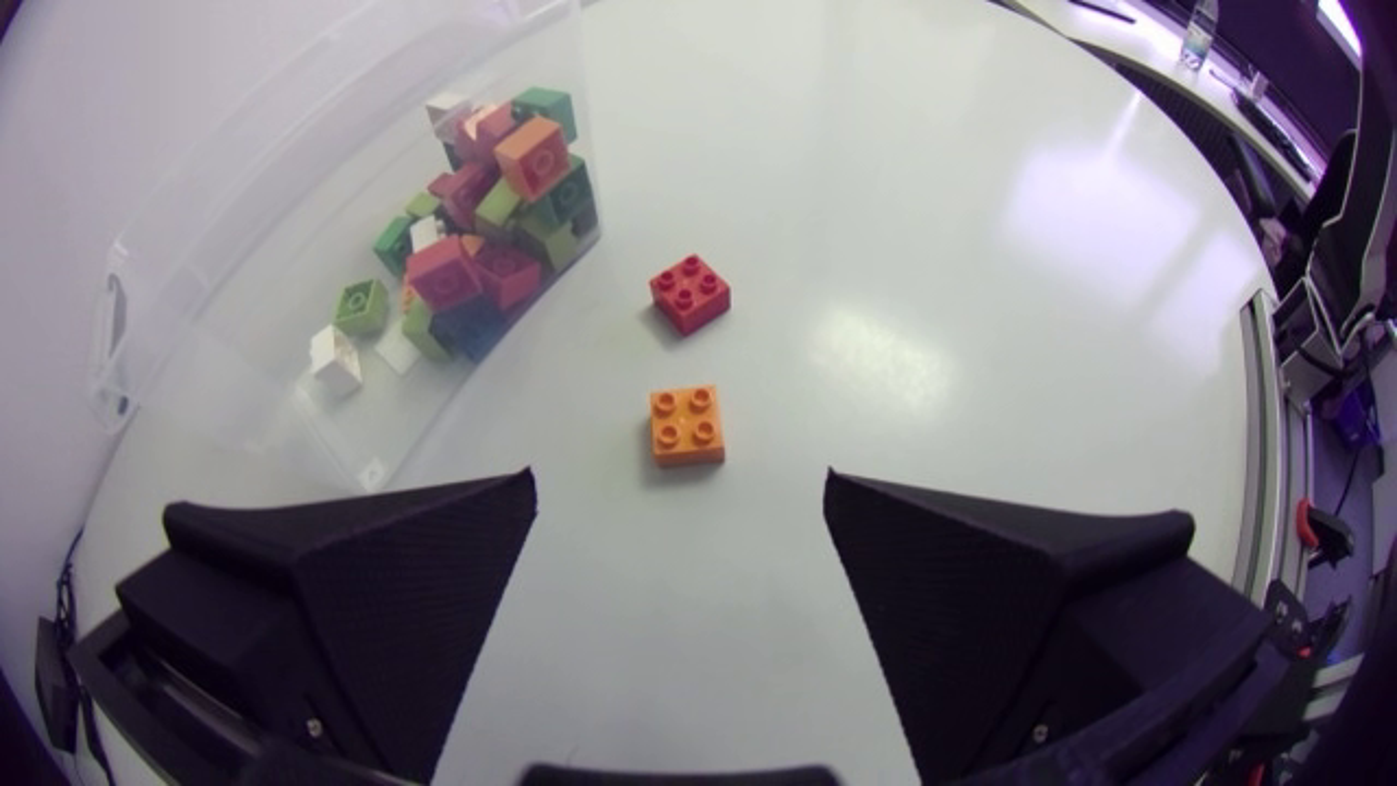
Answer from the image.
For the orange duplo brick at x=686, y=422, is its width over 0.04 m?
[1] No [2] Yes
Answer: [1]
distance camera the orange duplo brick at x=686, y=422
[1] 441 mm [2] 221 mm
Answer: [2]
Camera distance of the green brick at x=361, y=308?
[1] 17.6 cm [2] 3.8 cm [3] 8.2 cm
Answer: [1]
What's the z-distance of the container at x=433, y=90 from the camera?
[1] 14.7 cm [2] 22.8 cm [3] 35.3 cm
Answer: [1]
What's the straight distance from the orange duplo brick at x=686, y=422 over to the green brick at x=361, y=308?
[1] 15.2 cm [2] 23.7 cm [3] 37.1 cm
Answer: [1]
